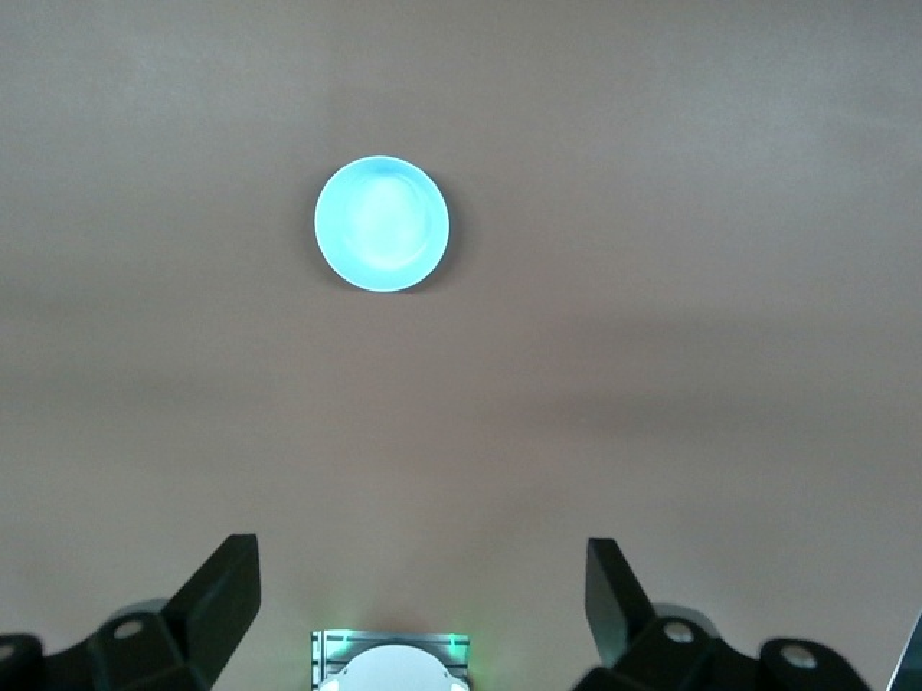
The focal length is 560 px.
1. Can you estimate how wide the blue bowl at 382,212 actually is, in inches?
4.7 inches
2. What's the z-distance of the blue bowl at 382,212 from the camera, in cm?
53.5 centimetres
